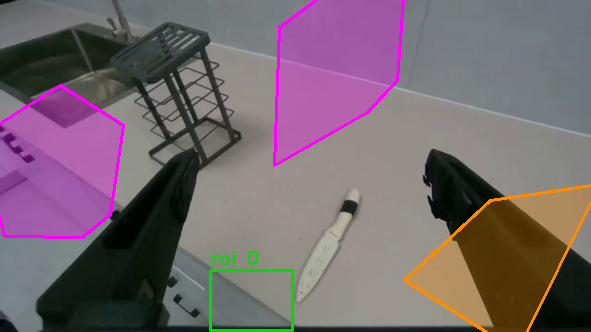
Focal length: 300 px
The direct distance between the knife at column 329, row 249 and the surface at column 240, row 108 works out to 416 millimetres.
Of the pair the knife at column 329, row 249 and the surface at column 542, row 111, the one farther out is the surface at column 542, row 111.
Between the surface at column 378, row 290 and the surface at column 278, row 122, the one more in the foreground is the surface at column 378, row 290.
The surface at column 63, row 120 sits 715 millimetres from the camera.
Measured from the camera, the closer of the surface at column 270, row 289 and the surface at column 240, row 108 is the surface at column 270, row 289.
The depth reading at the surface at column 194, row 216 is 486 millimetres.
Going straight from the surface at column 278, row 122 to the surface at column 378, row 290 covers 401 millimetres.
